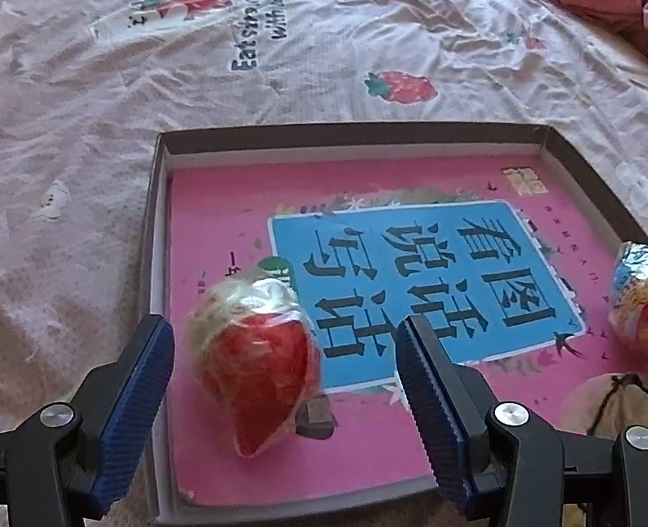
Distance between pixel column 348, row 421 and pixel column 374, row 297 please
Report lengths in centimetres. Tell me briefly. -> 7.0 centimetres or so.
Distance between pixel column 479, row 96 and pixel column 172, row 51 please
Report lengths in centimetres. Tell me briefly. -> 29.9 centimetres or so.
Distance between pixel column 319, row 57 and pixel column 538, row 239 please
Report lengths in centimetres. Tell me briefly. -> 26.2 centimetres or so.
Does the camera see pixel column 348, row 421 from a shorter distance than pixel column 538, row 239? -> yep
In this image, which is closer: pixel column 374, row 297 or pixel column 142, row 513? Tell me briefly. -> Closer: pixel column 142, row 513
Tell me the distance from the camera to pixel column 319, row 57. Report lengths in centimetres. Tell me briefly. -> 40.5 centimetres from the camera.
What's the z-distance of pixel column 479, row 96 from the camera in centimetres? Answer in a sentence. -> Its depth is about 41.4 centimetres.
